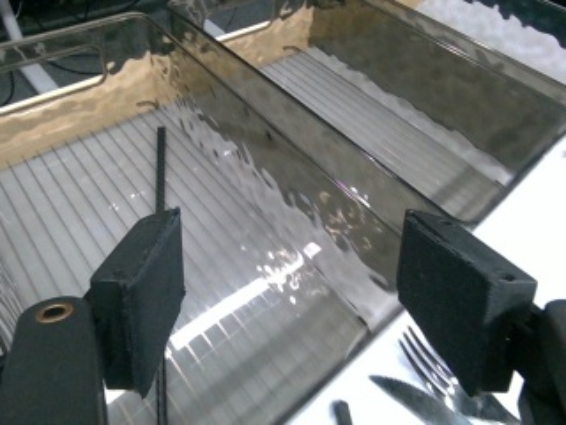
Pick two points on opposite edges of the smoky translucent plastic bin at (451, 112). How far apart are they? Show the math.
Physical size ≈ 28.2 cm
Opposite edges: (183, 41), (549, 146)
Size in pixels = sqrt((549 - 183)^2 + (146 - 41)^2) = 381 px
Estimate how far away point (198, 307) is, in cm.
22.1
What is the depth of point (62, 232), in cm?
24.1
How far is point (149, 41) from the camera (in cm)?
28.6
